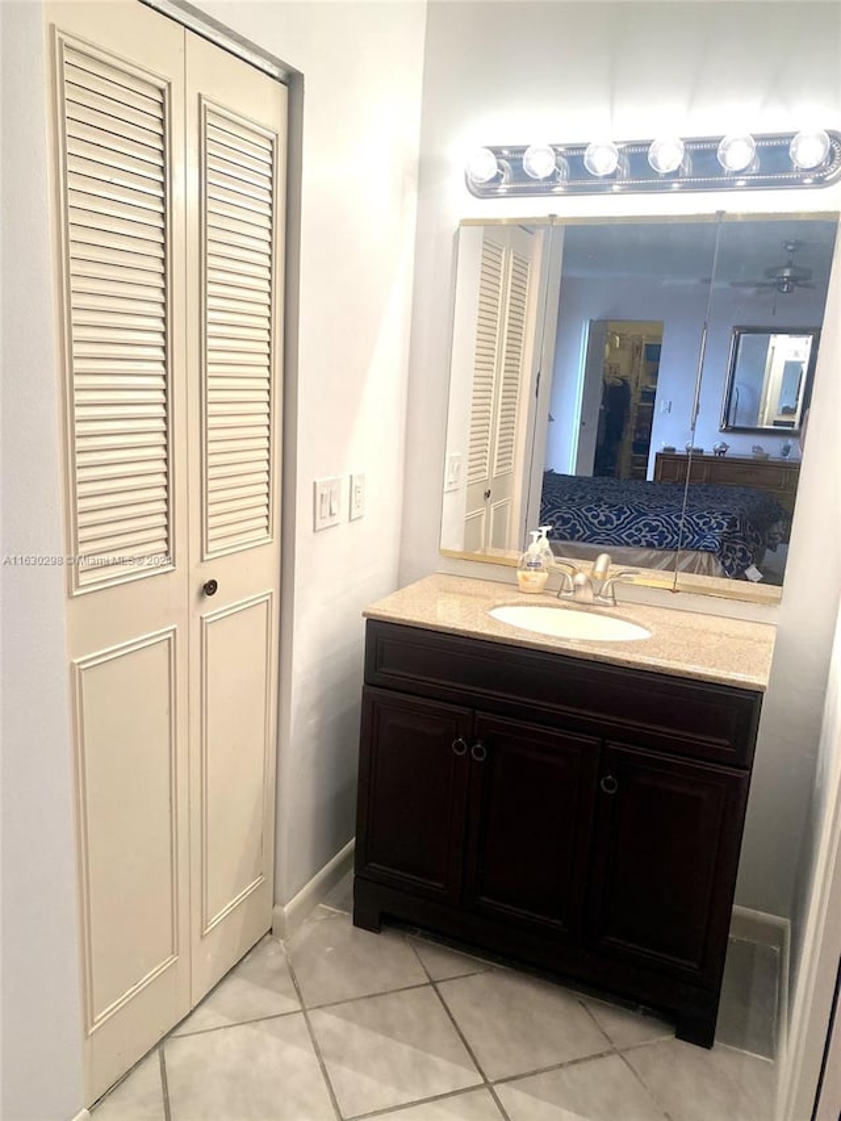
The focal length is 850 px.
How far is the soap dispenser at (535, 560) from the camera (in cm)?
232.4
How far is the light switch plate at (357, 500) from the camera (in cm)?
224.4
